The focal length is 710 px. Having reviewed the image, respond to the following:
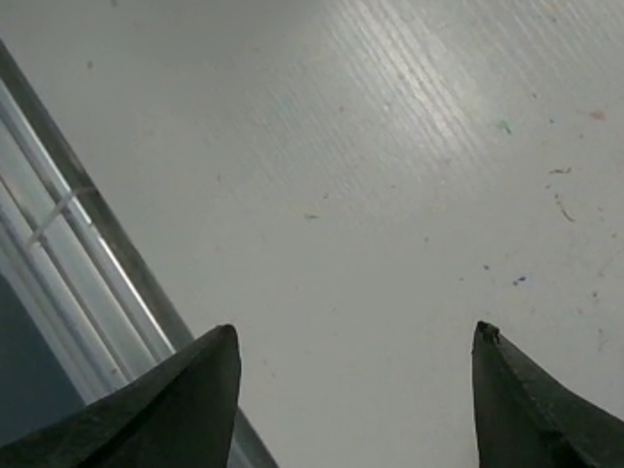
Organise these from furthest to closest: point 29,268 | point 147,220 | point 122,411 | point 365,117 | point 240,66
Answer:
point 29,268, point 147,220, point 240,66, point 365,117, point 122,411

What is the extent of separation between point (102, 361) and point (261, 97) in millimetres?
202

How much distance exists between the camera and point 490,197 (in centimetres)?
30.9

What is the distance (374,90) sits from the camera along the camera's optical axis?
0.328 m

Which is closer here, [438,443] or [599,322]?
[599,322]

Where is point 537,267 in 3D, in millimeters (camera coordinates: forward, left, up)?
(304, -100, -15)

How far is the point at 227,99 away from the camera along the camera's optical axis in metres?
0.370

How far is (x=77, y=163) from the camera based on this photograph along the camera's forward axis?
17.26 inches

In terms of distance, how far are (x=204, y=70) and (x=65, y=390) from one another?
0.778 feet

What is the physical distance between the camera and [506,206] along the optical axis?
0.306m

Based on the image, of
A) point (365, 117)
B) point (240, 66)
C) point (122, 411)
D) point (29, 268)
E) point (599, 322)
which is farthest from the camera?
point (29, 268)

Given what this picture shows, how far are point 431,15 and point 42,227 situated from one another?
0.279 metres

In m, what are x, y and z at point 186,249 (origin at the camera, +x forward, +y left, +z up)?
(0.403, 0.069, -0.009)

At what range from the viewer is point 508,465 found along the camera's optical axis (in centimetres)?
10.3

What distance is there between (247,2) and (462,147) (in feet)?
0.429

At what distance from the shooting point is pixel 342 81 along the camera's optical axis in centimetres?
33.6

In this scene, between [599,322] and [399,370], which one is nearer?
[599,322]

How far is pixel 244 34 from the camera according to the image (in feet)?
1.175

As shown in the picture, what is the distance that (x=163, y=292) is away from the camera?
0.417 meters

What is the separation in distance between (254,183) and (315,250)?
48mm

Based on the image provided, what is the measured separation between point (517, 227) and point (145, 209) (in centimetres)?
21.3

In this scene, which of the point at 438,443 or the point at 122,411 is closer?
the point at 122,411

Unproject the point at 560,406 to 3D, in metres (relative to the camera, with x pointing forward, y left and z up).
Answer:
(0.096, -0.035, -0.024)
